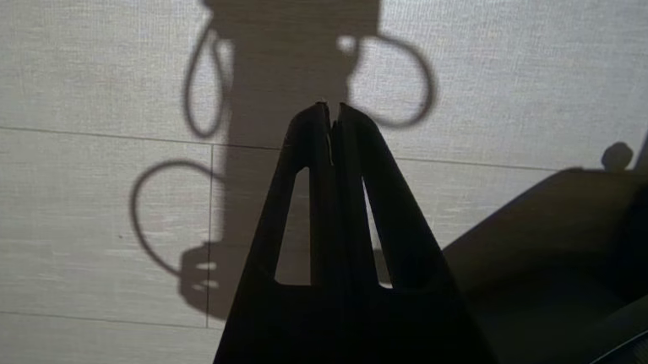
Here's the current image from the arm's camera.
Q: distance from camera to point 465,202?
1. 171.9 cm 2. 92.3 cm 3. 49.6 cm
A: 3.
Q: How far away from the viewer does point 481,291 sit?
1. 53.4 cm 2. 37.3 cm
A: 1.
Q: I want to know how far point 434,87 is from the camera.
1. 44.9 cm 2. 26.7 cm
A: 1.
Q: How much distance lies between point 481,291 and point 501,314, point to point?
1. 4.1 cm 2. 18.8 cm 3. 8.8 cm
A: 1.
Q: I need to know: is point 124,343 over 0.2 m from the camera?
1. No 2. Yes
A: 2.
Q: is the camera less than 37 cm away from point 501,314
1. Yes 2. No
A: 2.
